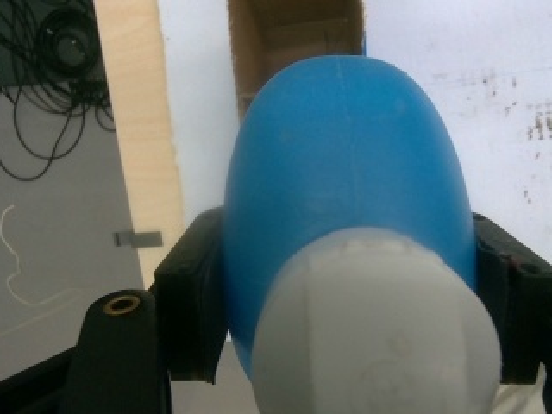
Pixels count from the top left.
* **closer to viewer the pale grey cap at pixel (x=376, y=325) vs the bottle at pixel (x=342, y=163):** The pale grey cap.
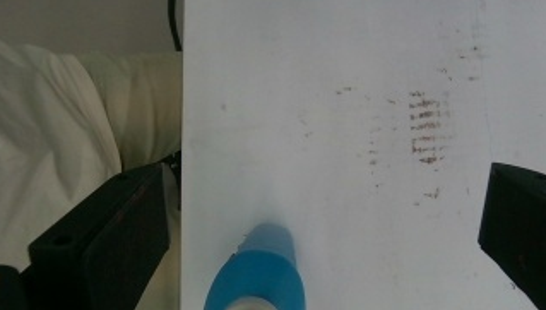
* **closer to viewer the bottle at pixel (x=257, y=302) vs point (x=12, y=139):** The bottle at pixel (x=257, y=302).
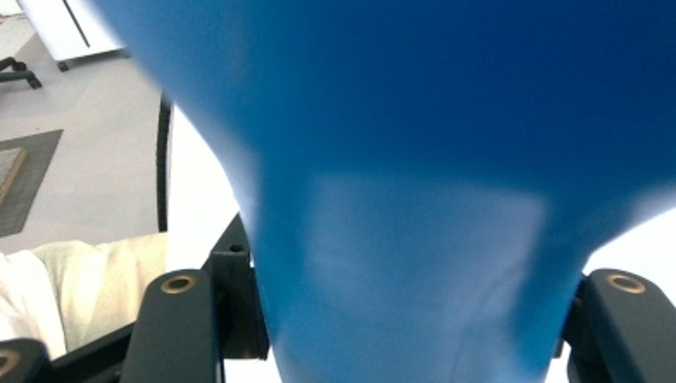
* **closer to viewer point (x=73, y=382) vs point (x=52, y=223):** Point (x=73, y=382).
